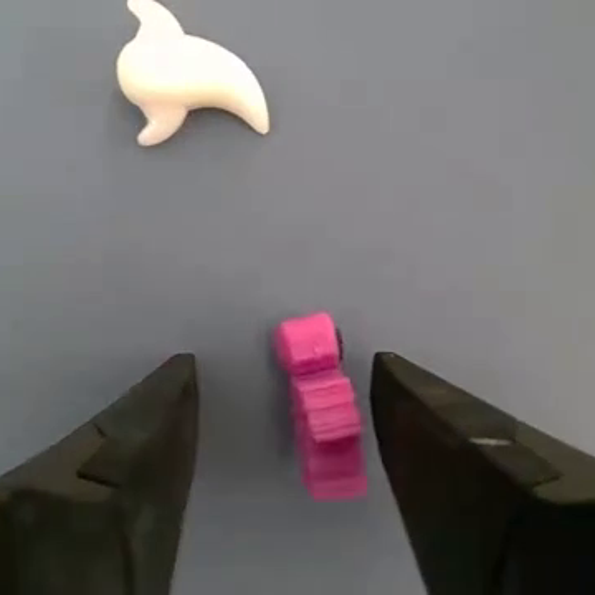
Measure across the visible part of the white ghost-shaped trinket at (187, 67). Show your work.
Real size: about 2.5 cm
Edge pixels: (116, 75), (244, 62)
Size in pixels = sqrt((244 - 116)^2 + (75 - 62)^2) = 129 px
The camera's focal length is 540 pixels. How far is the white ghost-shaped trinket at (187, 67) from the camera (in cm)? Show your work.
Depth = focal length * real size / size in pixels = 540 * 2.5 / 129 = 10.5 cm
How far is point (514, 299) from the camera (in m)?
0.12
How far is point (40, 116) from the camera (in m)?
0.11
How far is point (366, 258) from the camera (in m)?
0.12
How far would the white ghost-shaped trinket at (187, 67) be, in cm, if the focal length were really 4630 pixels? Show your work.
Depth = focal length * real size / size in pixels = 4630 * 2.5 / 129 = 89.7 cm
